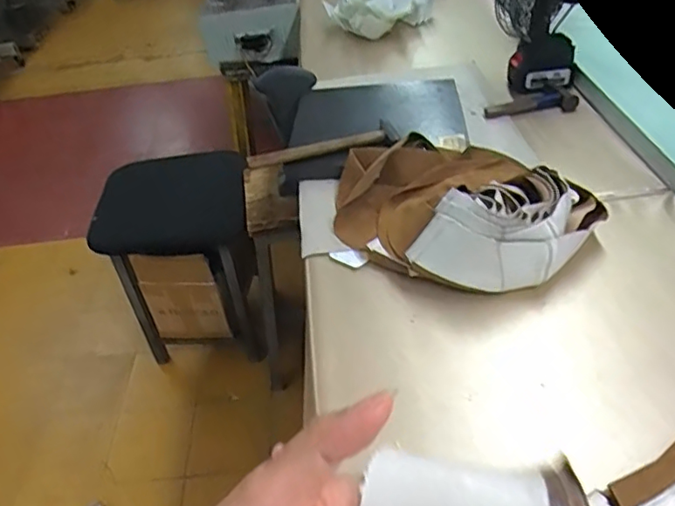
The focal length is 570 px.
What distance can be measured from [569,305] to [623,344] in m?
0.074

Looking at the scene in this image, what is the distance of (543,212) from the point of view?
68.2 centimetres

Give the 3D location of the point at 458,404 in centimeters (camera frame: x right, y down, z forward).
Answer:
(12.3, 15.3, 57.7)

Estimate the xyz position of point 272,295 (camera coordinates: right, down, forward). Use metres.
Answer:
(-0.161, 0.105, 1.419)

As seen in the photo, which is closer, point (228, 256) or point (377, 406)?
point (377, 406)

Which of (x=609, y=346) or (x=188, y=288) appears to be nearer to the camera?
(x=609, y=346)

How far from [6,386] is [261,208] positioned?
950mm

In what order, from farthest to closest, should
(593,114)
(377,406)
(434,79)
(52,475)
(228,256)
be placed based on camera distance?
(52,475)
(228,256)
(434,79)
(593,114)
(377,406)

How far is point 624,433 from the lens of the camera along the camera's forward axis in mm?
525

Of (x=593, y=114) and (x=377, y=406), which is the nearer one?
(x=377, y=406)

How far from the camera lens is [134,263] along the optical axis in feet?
4.136

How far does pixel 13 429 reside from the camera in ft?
5.010

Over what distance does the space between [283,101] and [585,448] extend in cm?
87.8

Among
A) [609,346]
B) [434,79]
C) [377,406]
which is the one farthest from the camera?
[434,79]

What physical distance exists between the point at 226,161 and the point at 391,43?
58.9 centimetres

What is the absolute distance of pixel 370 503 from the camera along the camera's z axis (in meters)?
0.212

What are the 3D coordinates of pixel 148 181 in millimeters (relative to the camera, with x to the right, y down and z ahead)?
(-501, -188, 1508)

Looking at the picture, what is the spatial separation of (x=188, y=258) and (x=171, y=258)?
0.129 ft

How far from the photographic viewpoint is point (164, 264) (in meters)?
1.308

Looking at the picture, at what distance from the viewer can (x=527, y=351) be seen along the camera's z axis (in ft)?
2.021

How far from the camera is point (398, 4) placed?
1.349 meters

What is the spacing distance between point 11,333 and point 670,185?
5.402 feet

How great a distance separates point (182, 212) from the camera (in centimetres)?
167.8
